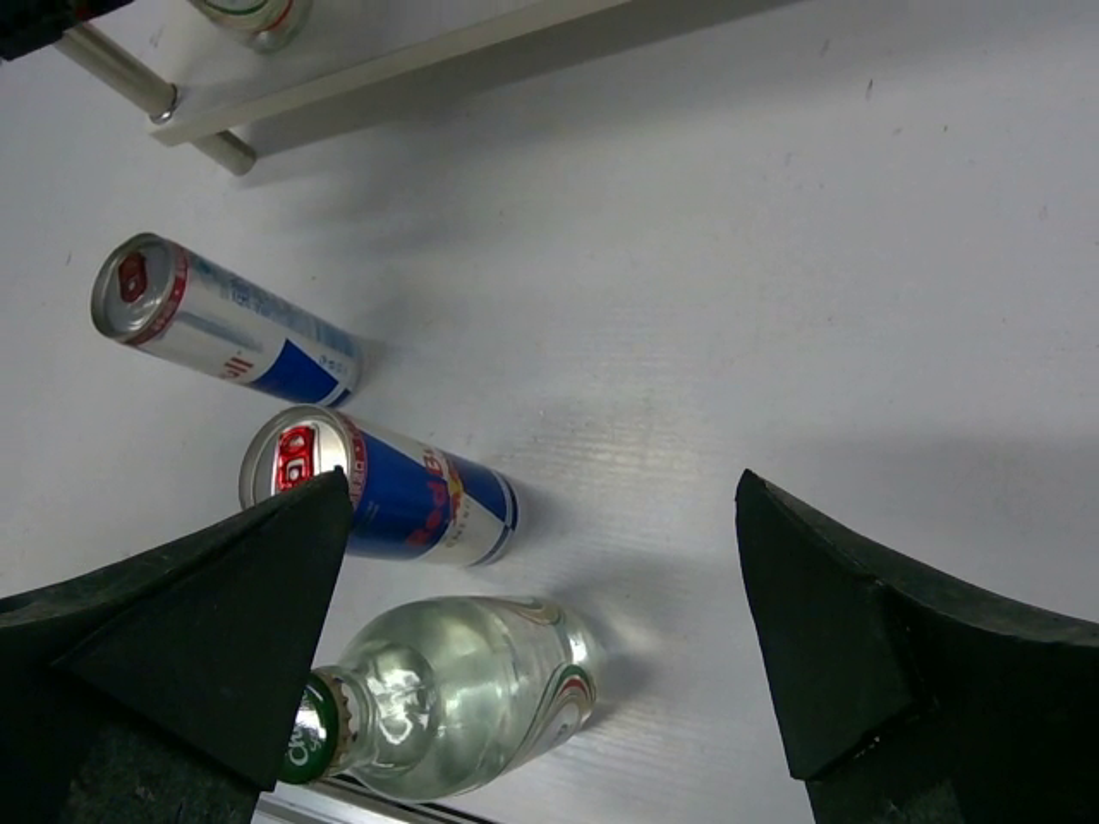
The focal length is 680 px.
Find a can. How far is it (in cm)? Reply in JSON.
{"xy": [165, 301], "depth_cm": 29.1}
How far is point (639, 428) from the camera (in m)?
0.334
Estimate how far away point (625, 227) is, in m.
0.366
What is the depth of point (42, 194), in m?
0.601
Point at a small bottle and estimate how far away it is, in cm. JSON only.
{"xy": [452, 690], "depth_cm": 20.3}
